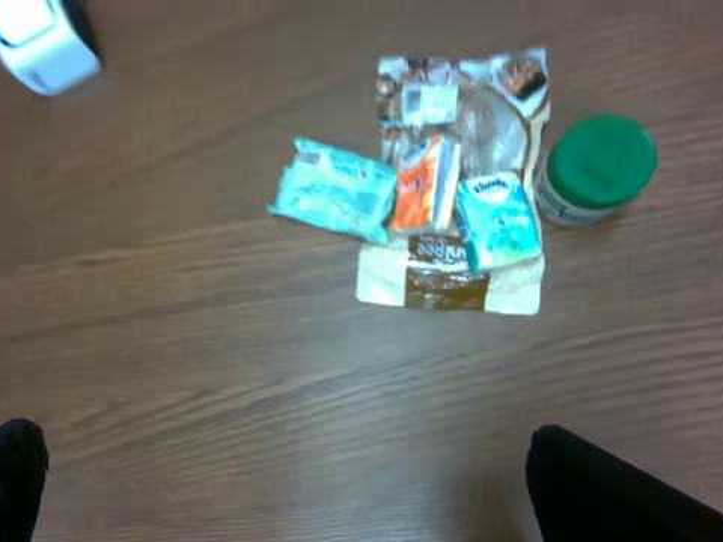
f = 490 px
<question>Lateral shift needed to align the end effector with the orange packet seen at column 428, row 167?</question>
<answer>right: 10.3cm</answer>
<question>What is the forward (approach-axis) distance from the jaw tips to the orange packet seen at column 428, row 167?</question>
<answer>approx. 31.3cm</answer>
